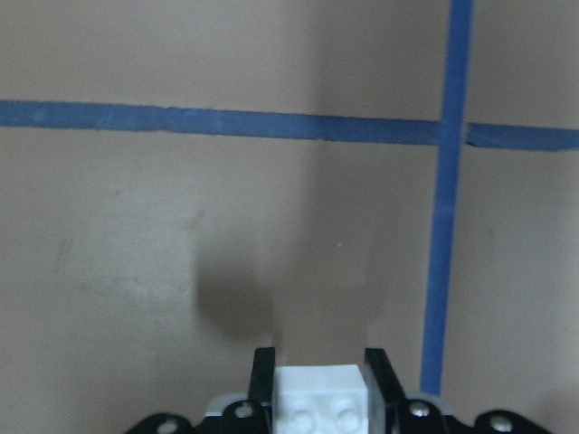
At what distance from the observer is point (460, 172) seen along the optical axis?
18.8 cm

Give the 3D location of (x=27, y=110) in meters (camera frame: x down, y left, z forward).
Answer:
(-0.044, 0.107, 0.170)

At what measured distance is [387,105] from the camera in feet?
0.597

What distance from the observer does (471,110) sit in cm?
18.6

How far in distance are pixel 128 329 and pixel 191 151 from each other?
0.083m

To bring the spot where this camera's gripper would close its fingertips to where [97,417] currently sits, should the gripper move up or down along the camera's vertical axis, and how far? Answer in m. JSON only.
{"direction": "down", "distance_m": 0.031}

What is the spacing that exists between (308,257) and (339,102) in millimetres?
69

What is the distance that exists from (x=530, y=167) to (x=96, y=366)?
214mm

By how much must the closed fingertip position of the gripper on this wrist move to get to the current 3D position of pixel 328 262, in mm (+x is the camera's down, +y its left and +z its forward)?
(-38, -4, 27)

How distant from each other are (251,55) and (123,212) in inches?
3.37

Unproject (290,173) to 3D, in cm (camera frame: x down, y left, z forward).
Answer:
(-2.0, 0.0, 18.2)

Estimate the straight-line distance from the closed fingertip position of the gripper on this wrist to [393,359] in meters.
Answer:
0.049

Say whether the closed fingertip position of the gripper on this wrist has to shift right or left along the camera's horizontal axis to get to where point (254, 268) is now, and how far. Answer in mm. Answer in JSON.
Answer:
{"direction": "left", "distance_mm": 29}

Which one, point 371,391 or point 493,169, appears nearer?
point 371,391

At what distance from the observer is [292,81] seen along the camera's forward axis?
0.178 m

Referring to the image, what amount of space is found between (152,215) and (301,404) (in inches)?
3.97

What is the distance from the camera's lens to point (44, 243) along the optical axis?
176mm

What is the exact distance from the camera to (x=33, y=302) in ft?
0.586

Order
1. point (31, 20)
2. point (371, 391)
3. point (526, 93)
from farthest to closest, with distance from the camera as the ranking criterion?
1. point (526, 93)
2. point (31, 20)
3. point (371, 391)

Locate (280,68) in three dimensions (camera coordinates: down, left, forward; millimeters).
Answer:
(-63, 5, 177)

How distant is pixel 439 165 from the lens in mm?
187

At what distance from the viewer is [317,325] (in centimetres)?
19.0

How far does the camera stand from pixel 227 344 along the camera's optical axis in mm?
188

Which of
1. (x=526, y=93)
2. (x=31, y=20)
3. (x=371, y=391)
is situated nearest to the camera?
(x=371, y=391)

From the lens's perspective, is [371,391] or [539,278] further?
[539,278]

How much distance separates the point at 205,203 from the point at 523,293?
0.500 feet
